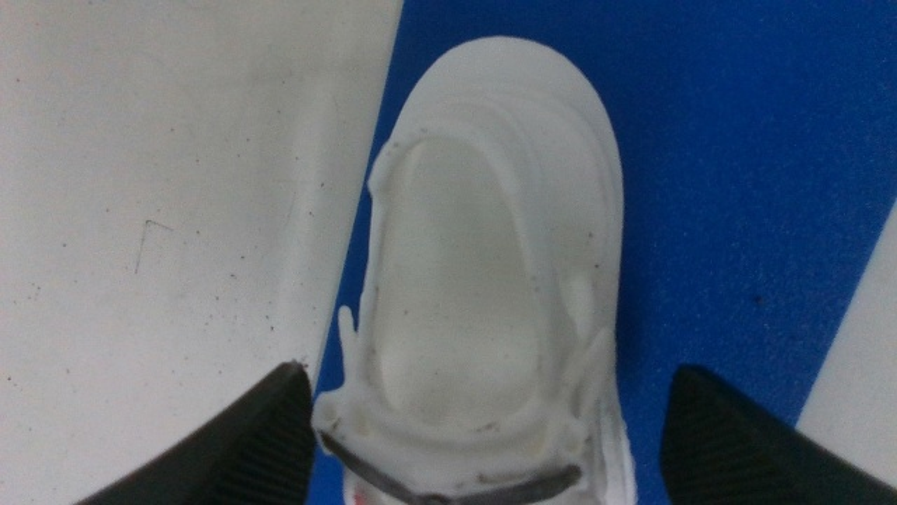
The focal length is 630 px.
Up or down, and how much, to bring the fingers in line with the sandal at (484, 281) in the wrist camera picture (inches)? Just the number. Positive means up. +0.8
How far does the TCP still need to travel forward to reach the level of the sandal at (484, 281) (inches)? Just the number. 0.8
